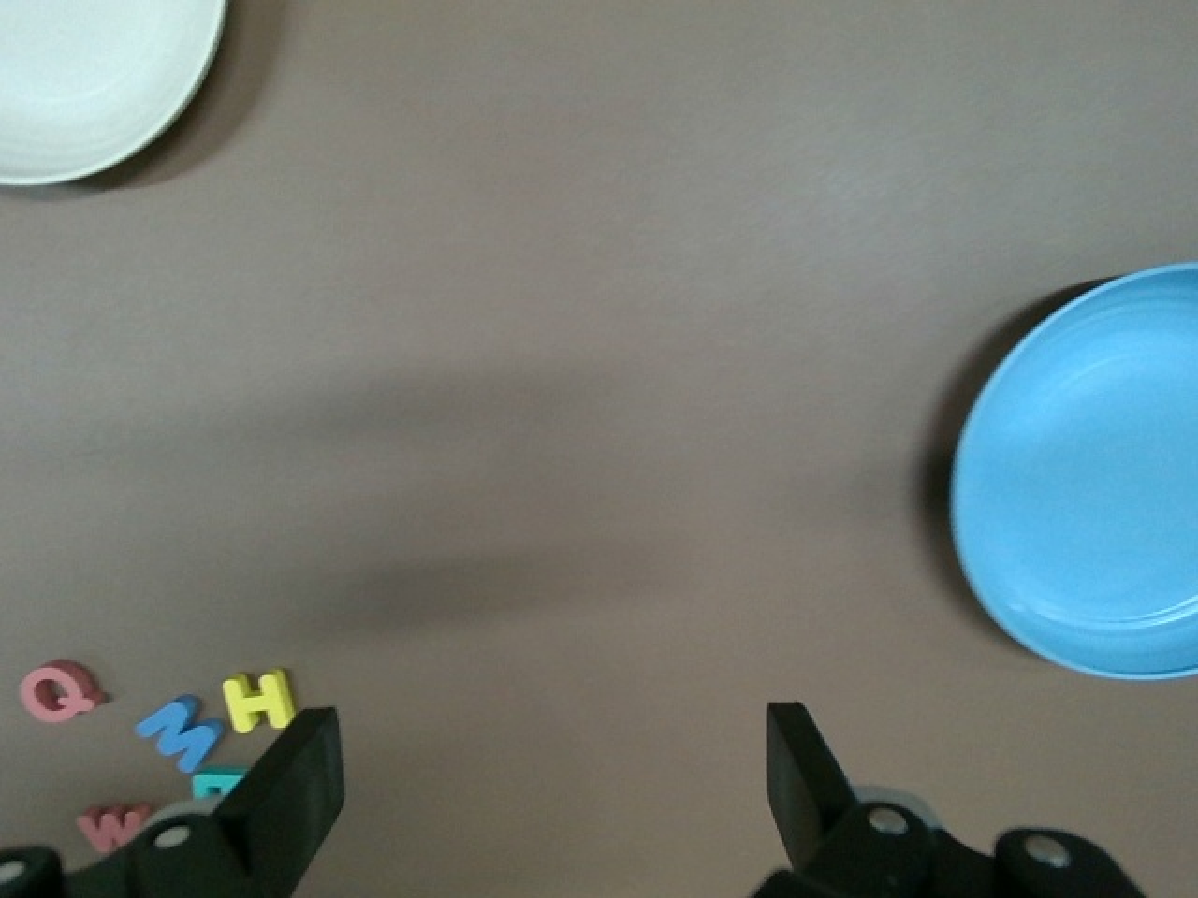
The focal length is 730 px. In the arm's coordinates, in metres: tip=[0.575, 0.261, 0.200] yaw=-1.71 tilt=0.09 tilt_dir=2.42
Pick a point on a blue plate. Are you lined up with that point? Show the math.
Blue plate: pixel (1075, 472)
Going straight down, the gripper lands at: (596, 494)
Gap right in the picture ≈ 0.234 m
Gap up in the picture ≈ 0.011 m
Picture right, in the arm's axes = (cos(yaw), sin(yaw)) = (cos(-1.71), sin(-1.71)) = (-0.139, -0.990)
Picture up, in the arm's axes = (-sin(yaw), cos(yaw)) = (0.990, -0.139)
Move = gap right * picture right + gap up * picture up = 0.234 * (-0.139, -0.990) + 0.011 * (0.990, -0.139) = (-0.022, -0.233) m
New position = tip + move = (0.575, 0.261) + (-0.022, -0.233) = (0.553, 0.028) m
Length of the move = sqrt((-0.022)^2 + (-0.233)^2) = 0.234 m
Lined up (within 0.02 m)? 0.234 >= 0.02, so no
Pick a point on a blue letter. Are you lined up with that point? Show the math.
Blue letter: pixel (173, 719)
Going straight down, the gripper lands at: (596, 494)
Gap right in the picture ≈ -0.230 m
Gap up in the picture ≈ -0.122 m
Picture right, in the arm's axes = (cos(yaw), sin(yaw)) = (cos(-1.71), sin(-1.71)) = (-0.139, -0.990)
Picture up, in the arm's axes = (-sin(yaw), cos(yaw)) = (0.990, -0.139)
Move = gap right * picture right + gap up * picture up = -0.230 * (-0.139, -0.990) + (-0.122) * (0.990, -0.139) = (-0.089, 0.245) m
New position = tip + move = (0.575, 0.261) + (-0.089, 0.245) = (0.486, 0.506) m
Length of the move = sqrt((-0.089)^2 + 0.245^2) = 0.261 m
Lined up (within 0.02 m)? 0.261 >= 0.02, so no
